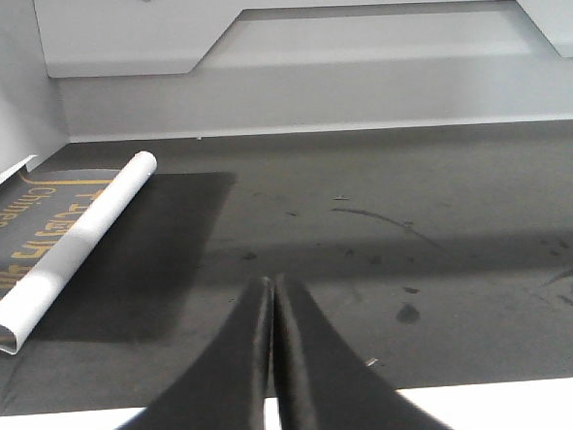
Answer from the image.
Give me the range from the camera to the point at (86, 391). 33.0 centimeters
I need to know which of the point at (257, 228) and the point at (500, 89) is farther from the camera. the point at (500, 89)
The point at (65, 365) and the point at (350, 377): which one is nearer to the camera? the point at (350, 377)
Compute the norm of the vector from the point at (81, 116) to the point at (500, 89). 85.4 centimeters
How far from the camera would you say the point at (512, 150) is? 82.8 centimeters
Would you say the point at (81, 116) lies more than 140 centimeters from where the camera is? no
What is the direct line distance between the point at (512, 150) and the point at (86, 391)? 75.6 centimeters
